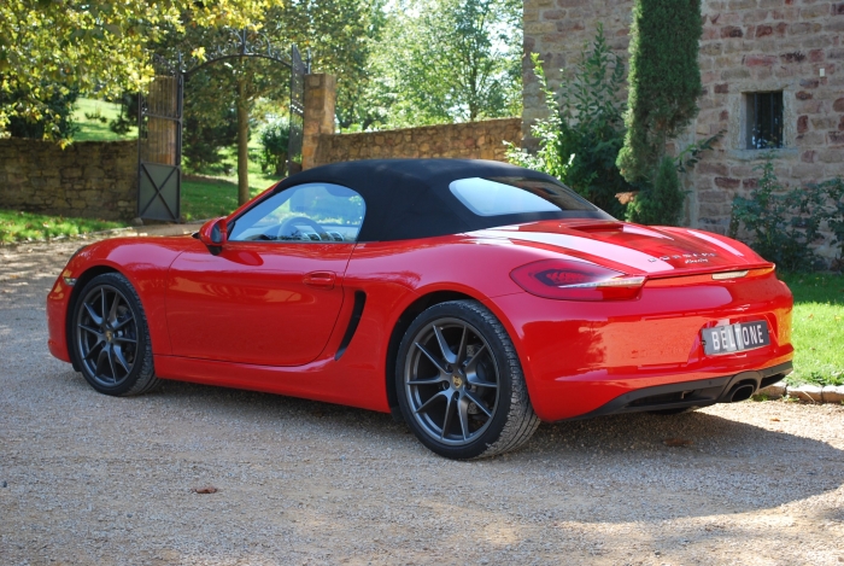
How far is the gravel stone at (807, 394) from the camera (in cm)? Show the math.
Edge pixels: (788, 391), (822, 395)
Actual size ~ 19.8 cm
Size in the image = sqrt((822 - 788)**2 + (395 - 391)**2) = 34 px
Focal length ~ 1050 px
Distance = focal length * actual size / size in the image = 1050 * 19.8 / 34 = 611.5 cm
